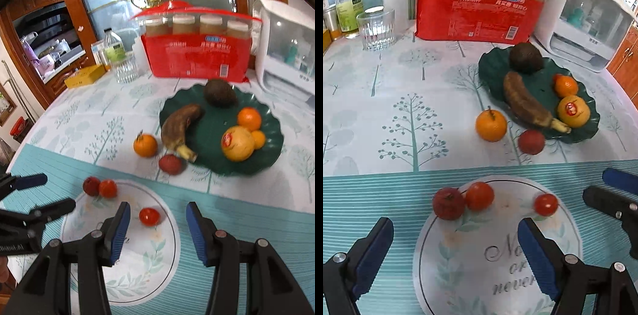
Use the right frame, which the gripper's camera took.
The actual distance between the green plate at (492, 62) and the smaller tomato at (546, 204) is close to 259 millimetres.
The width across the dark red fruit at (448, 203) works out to 33 millimetres.
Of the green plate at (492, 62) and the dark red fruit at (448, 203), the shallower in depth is the dark red fruit.
